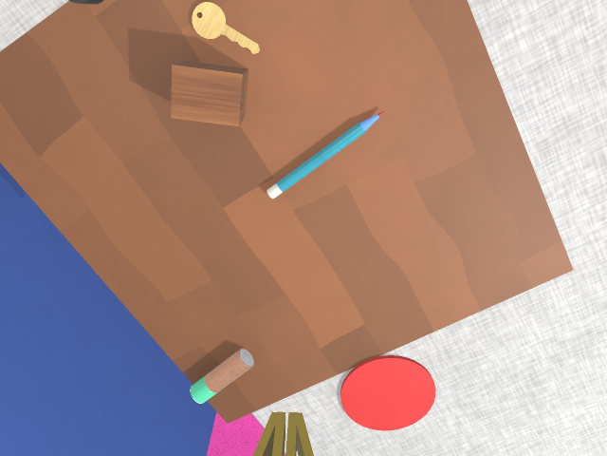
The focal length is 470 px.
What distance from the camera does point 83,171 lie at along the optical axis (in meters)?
0.39

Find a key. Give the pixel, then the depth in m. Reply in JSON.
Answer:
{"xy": [218, 26], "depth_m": 0.340}

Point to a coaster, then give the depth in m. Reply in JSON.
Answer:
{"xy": [388, 392], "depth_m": 0.479}

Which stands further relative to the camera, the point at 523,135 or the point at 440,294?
the point at 440,294

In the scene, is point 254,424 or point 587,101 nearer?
point 587,101

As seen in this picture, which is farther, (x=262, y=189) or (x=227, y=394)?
(x=227, y=394)

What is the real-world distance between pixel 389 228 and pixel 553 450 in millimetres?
337

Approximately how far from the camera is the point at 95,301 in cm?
89.2

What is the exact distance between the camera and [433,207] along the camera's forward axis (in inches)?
15.75

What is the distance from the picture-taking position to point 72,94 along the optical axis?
0.36 meters

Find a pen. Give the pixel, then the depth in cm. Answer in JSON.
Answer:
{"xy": [321, 157], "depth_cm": 37.3}

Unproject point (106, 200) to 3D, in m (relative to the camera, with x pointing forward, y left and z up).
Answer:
(0.400, 0.169, 0.023)

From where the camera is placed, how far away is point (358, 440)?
513 mm

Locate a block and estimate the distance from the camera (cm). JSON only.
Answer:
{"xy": [209, 92], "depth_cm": 32.7}

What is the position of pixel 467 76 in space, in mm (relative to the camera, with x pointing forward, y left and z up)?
(356, -125, 116)

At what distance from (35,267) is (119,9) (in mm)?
607

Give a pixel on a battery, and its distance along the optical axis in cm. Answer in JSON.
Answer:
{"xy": [222, 375], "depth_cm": 45.2}

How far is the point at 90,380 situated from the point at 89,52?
62.1 centimetres

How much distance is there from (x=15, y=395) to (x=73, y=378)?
0.357 ft

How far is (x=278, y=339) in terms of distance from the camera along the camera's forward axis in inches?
18.03

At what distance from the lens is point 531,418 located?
498 millimetres

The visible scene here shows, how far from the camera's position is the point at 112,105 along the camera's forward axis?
367mm
